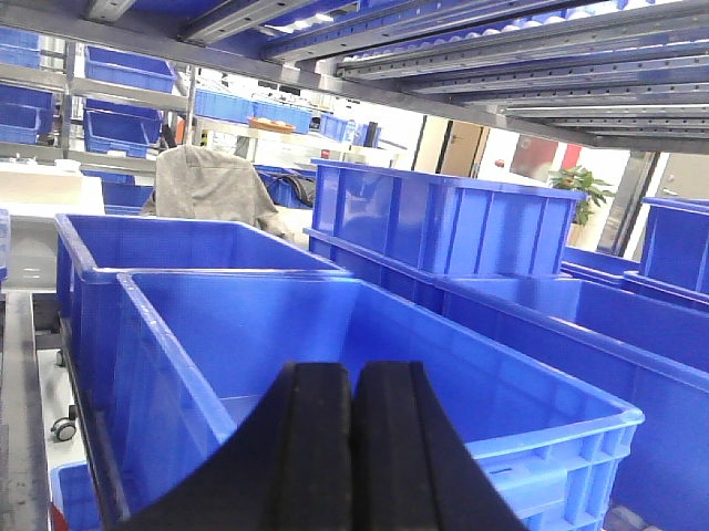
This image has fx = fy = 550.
Prompt: Where along the depth axis is point <378, 94>, counting from the camera (centimetres)? Reply in plain English.
Response: About 112.8cm.

Prompt: Tell me the distance from the viewpoint to the open blue crate at <382, 330>. (in centimetres) Reply in plain English.
Response: Approximately 66.4cm.

Prompt: Give me the depth of point <588, 103>. (in centimetres) Reply in plain English.
Response: Maybe 99.9cm.

Prompt: Point <218, 384> — depth (centimetres)? Reply in plain English.
Response: The depth is 66.7cm.

